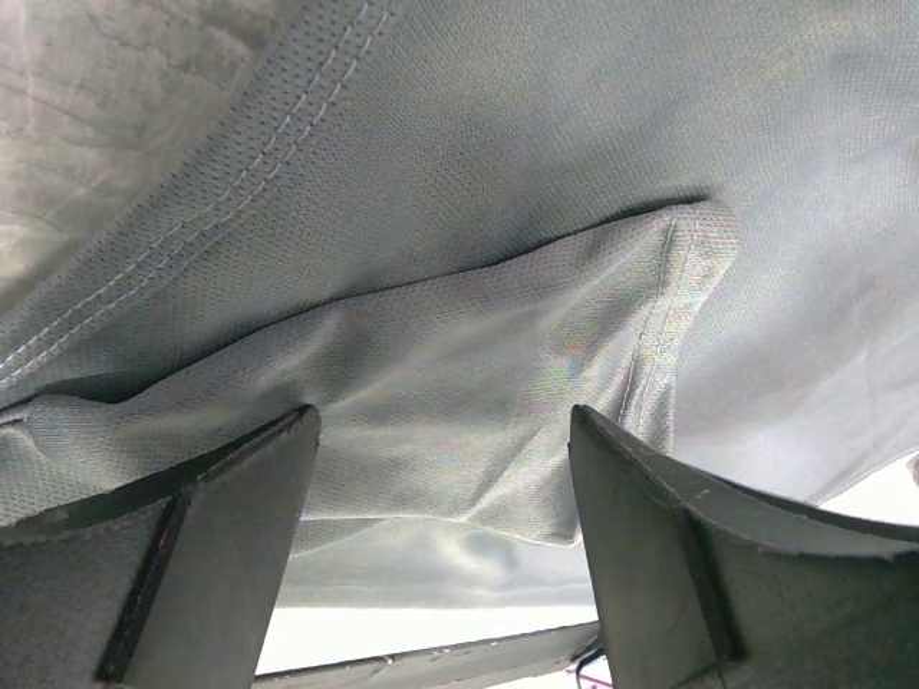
<question>How much do the fingers need to go left or right to get in line with the grey cloth located at (407,142)? Give it in centimetres. Answer in JSON. Count left as positive.</question>
<answer>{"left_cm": 0.3}</answer>
<question>Along the gripper's pointing direction, how far is the fingertip plane from the grey cloth located at (407,142)? Give it in centimetres. Answer in JSON.</question>
<answer>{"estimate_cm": 0.8}</answer>
